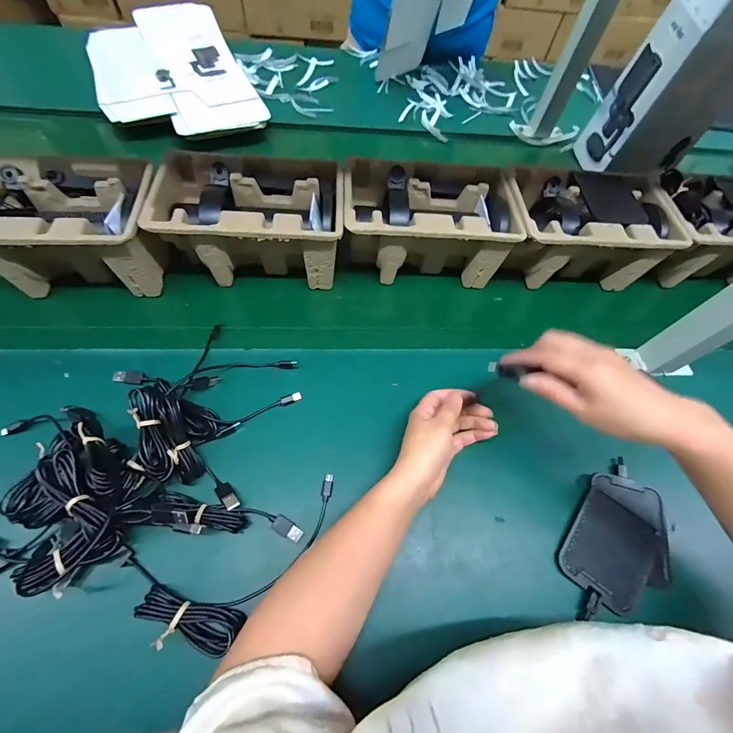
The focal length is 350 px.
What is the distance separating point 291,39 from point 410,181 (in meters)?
1.62

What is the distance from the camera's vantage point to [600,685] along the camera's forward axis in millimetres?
202

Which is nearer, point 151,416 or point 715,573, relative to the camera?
point 151,416

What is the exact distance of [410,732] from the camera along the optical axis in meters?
0.17

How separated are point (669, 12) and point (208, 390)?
850mm

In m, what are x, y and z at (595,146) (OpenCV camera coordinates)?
(0.434, -0.417, 0.669)

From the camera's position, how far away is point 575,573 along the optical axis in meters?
0.35

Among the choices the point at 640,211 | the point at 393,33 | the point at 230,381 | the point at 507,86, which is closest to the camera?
the point at 230,381

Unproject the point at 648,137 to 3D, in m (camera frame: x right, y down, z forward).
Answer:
(0.484, -0.392, 0.606)

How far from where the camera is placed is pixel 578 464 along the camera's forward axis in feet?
1.35

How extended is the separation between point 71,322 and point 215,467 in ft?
0.96

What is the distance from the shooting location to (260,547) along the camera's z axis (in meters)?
0.34

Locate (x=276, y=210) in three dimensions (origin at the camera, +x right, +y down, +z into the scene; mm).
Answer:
(-121, -208, 471)

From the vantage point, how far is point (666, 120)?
58.6cm

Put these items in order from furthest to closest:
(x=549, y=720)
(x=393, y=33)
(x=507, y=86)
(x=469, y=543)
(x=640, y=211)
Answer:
(x=507, y=86)
(x=393, y=33)
(x=640, y=211)
(x=469, y=543)
(x=549, y=720)

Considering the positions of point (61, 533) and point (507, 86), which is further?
point (507, 86)

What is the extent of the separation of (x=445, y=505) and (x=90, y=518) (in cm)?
32.5

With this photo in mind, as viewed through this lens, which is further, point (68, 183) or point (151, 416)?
point (68, 183)

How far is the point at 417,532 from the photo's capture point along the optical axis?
357 millimetres

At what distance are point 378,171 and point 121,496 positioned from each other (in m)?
0.48

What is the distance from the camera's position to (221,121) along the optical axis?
0.64 metres

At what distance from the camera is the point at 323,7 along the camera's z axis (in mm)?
1448

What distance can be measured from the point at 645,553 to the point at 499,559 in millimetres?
153
